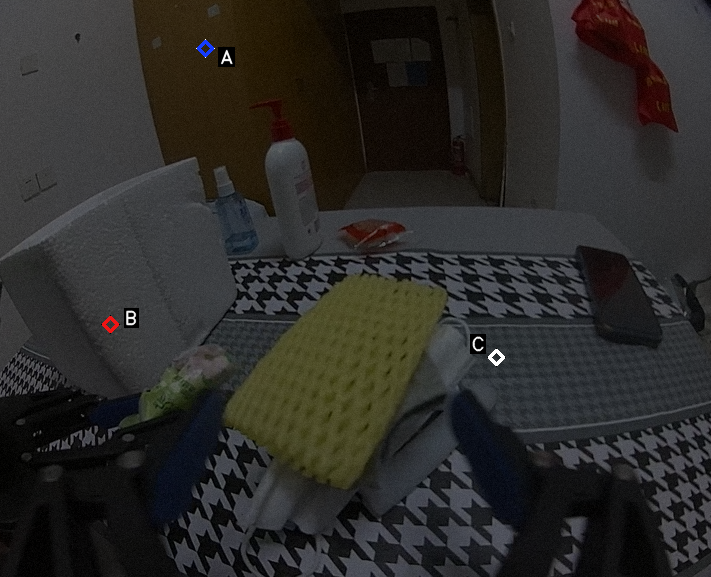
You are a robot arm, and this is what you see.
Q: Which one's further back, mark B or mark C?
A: Mark C
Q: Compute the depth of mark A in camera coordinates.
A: 105 centimetres
